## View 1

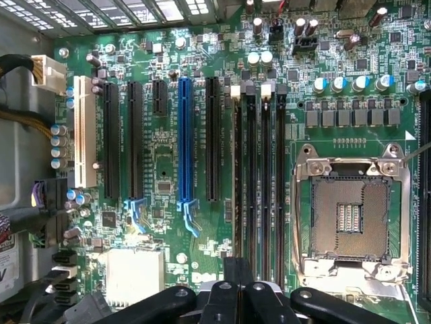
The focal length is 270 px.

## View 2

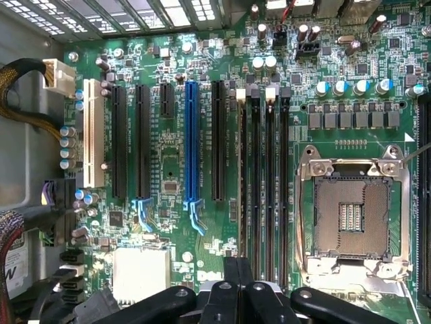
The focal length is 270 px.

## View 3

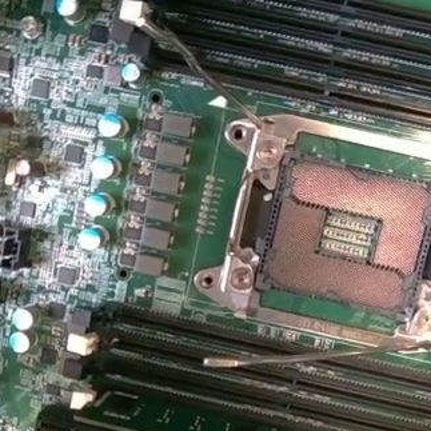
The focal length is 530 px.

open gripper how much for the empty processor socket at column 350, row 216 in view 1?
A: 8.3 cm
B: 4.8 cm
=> B
